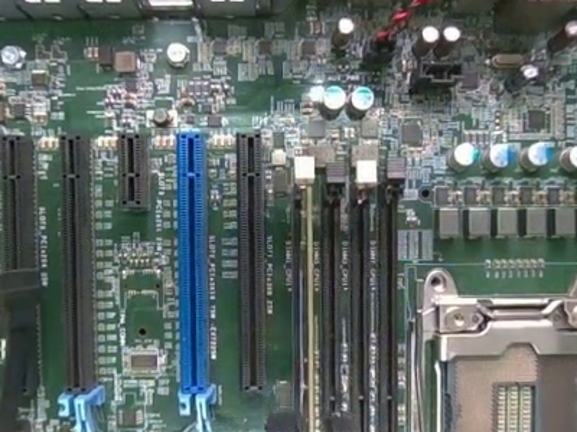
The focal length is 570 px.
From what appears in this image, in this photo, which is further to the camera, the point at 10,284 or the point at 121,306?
the point at 121,306

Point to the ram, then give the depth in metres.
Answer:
(310, 342), 0.200 metres

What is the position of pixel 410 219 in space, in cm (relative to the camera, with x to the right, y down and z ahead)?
(4.4, 0.2, 20.6)

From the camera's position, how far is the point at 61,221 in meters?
0.198

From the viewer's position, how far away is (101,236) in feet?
0.666

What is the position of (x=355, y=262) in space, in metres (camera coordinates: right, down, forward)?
(0.024, 0.017, 0.203)

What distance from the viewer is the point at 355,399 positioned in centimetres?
20.0

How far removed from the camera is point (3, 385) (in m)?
0.182

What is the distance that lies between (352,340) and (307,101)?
0.286 ft

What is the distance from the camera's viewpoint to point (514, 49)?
0.210 metres

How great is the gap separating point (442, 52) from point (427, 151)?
34 mm

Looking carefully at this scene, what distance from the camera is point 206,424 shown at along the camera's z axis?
18.6cm

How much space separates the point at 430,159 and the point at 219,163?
2.98 inches

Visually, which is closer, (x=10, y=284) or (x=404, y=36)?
(x=10, y=284)

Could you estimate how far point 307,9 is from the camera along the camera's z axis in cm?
20.9

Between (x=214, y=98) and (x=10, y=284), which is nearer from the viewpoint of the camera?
(x=10, y=284)

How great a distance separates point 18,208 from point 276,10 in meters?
0.114

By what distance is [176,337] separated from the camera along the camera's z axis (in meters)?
0.202

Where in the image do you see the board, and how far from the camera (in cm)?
(155, 82), 20.6 cm

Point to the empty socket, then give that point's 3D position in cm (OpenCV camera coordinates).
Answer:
(514, 406), at (8.2, 7.0, 20.2)
